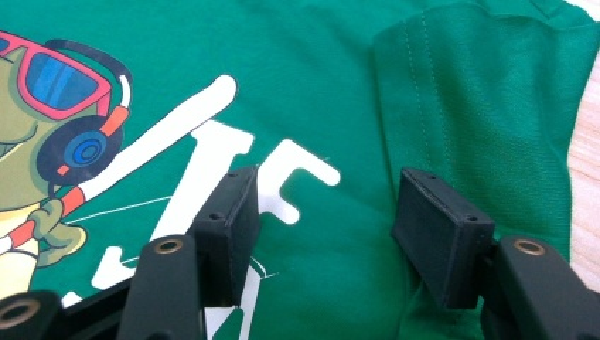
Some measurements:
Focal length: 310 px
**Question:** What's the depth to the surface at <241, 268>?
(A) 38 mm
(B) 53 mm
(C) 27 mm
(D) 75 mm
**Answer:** D

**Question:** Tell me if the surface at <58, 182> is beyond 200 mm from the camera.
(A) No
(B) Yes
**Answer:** A

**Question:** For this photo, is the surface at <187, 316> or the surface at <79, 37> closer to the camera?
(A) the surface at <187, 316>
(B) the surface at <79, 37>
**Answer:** A

